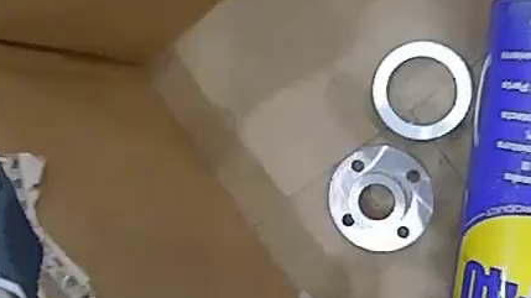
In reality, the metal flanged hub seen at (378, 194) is 0.054m wide.
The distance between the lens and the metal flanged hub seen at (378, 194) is 0.320m.
